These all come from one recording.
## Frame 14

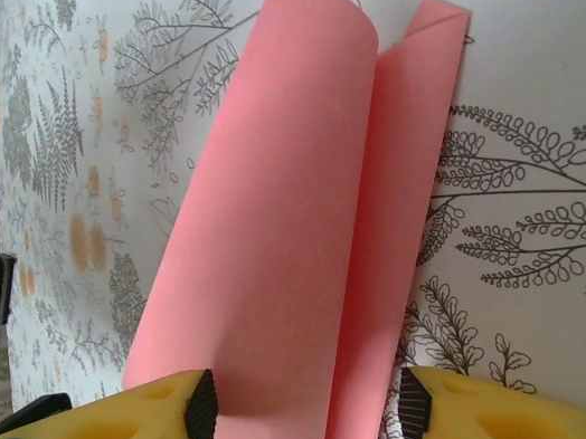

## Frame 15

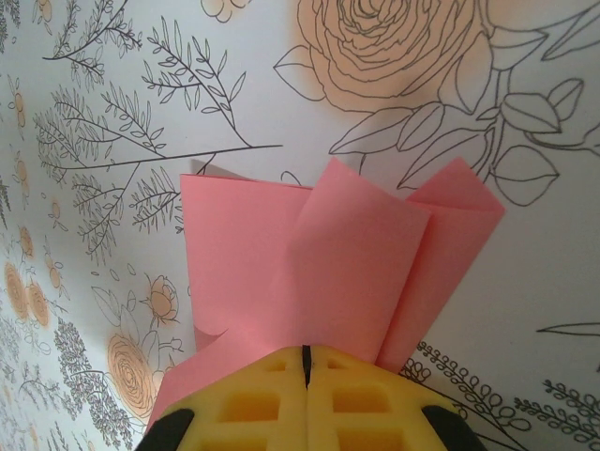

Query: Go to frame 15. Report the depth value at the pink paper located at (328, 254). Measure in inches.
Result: About 3.3 in from the camera.
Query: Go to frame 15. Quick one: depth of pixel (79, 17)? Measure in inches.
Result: Roughly 5.3 in.
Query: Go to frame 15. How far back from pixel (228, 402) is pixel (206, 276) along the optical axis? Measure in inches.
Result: About 1.7 in further away.
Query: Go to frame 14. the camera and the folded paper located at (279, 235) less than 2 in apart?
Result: No.
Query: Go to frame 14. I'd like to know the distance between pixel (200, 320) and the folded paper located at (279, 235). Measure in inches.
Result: Just about 1.0 in.
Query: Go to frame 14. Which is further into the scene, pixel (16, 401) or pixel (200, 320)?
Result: Pixel (16, 401), I'd say.
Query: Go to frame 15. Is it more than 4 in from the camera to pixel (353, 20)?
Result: No.
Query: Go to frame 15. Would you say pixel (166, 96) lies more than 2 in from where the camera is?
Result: Yes.
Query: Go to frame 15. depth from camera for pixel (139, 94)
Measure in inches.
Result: Pixel (139, 94) sits about 4.7 in away.
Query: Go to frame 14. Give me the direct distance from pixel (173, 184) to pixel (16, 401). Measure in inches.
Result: About 21.1 in, straight-line.
